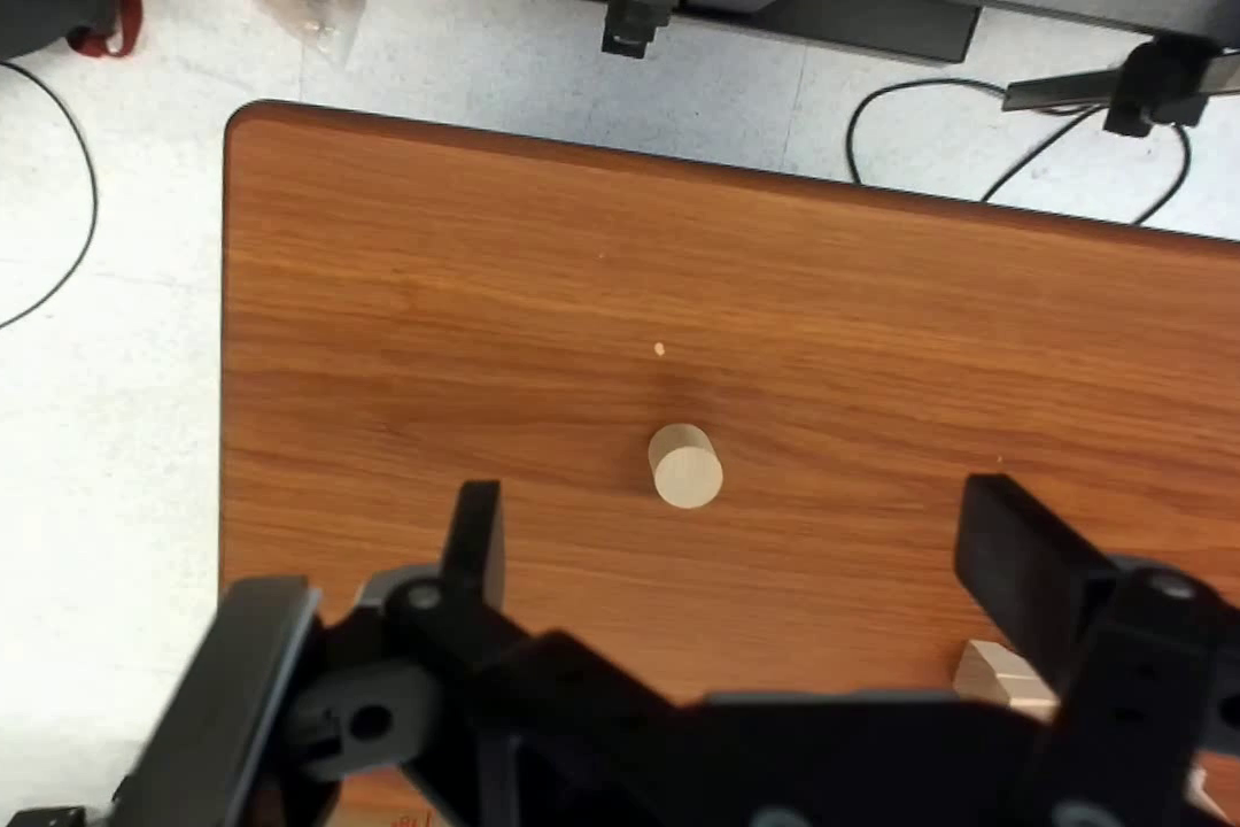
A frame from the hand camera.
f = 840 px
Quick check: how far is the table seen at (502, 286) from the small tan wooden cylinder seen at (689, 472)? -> 11.6 cm.
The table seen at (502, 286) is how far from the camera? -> 37.4 cm.
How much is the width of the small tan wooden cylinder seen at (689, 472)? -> 2.9 cm.
